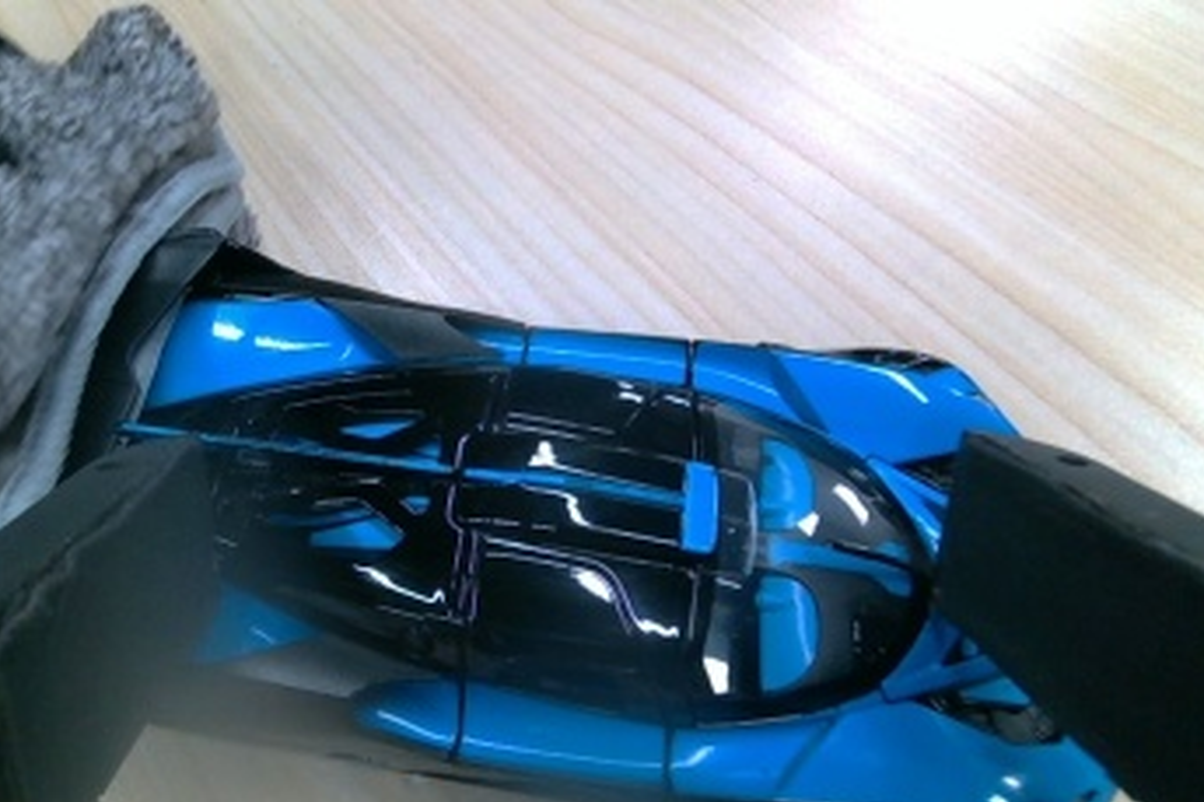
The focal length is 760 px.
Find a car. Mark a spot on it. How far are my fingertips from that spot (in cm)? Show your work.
Where the fingertips would meet: at (566, 463), depth ≈ 11.2 cm
Car: at (575, 534), depth ≈ 9.0 cm
Ahead = object depth − fingertip depth = 9.0 − 11.2 = -2.2 cm
Right of the fingertips ≈ -0.1 cm
Down from the fingertips ≈ 0.7 cm
Total distance = √(ahead² + right² + down²) = √((-2.2)² + (-0.1)² + 0.7²) = 2.3 cm
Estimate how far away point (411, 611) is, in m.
0.090
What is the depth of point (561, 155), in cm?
16.8
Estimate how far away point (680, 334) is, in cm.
14.4
